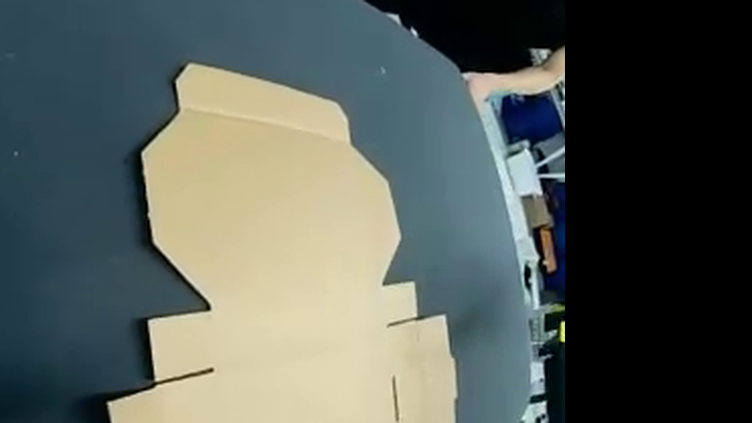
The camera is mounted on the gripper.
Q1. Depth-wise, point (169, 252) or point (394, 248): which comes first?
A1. point (169, 252)

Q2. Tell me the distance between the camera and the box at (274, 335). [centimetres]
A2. 28

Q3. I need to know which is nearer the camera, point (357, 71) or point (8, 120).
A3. point (8, 120)

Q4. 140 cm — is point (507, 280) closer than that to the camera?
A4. Yes.

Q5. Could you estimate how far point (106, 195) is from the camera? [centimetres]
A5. 23

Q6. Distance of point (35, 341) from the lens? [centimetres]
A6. 18

